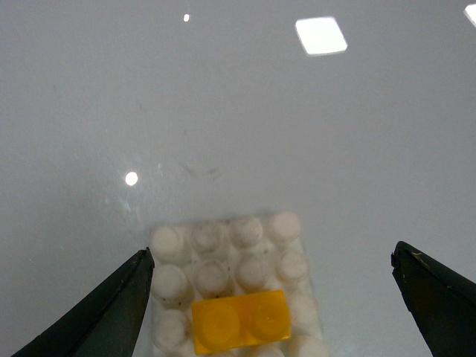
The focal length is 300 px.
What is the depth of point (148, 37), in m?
0.350
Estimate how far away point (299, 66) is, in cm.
34.5
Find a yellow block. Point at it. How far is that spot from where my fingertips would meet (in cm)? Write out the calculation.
Where the fingertips would meet: at (263, 245), depth ≈ 10.2 cm
Yellow block: at (251, 319), depth ≈ 17.5 cm
Ahead = object depth - fingertip depth = 17.5 - 10.2 = 7.3 cm
Right of the fingertips ≈ -0.1 cm
Down from the fingertips ≈ 5.9 cm
Total distance = √(ahead² + right² + down²) = √(7.3² + (-0.1)² + 5.9²) = 9.4 cm
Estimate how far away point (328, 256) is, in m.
0.253
